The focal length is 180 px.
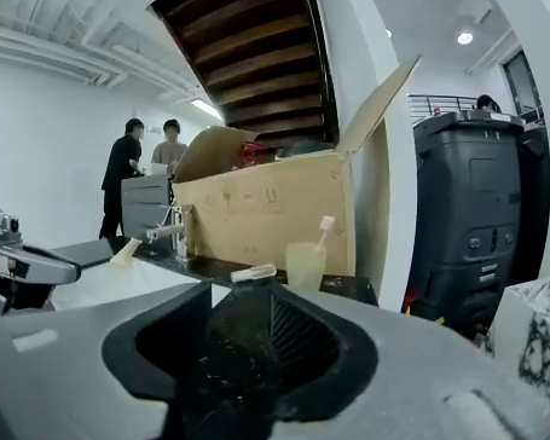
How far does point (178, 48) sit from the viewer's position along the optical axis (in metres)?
1.115

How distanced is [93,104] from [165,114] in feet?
3.741

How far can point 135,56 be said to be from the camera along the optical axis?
111.1 centimetres

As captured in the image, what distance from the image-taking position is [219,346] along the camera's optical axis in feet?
0.738

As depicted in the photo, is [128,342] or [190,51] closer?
[128,342]

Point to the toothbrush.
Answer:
(324, 230)

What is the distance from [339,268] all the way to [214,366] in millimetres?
327

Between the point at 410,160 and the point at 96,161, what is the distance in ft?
9.012

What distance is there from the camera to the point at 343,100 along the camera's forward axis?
1366 millimetres

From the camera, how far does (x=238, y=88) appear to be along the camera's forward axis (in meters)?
1.632

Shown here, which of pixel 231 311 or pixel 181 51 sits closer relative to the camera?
pixel 231 311

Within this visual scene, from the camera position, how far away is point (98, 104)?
4.314 ft

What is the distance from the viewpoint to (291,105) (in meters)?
1.760

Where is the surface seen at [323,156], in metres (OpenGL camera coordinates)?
(0.099, 0.124, -0.352)

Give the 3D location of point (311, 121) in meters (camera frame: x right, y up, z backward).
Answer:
(0.448, 1.114, -1.929)

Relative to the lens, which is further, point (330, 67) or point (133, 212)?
point (330, 67)

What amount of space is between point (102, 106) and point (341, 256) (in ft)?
9.331

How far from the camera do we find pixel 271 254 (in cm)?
46.4
